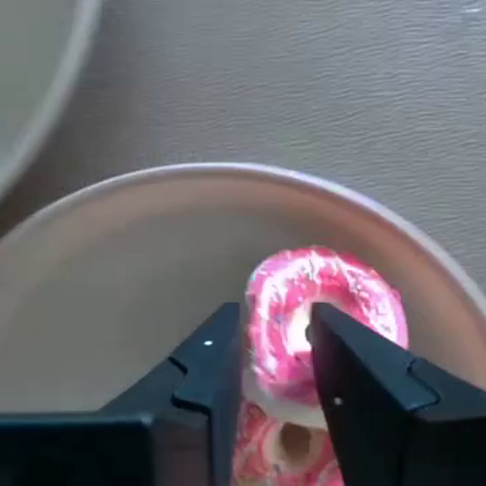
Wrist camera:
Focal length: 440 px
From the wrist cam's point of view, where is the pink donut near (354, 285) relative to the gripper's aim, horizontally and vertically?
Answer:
1.6 centimetres to the right; 1.0 centimetres up
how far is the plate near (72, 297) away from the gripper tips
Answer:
approx. 6.4 centimetres
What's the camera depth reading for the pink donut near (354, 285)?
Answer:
approx. 10.5 centimetres
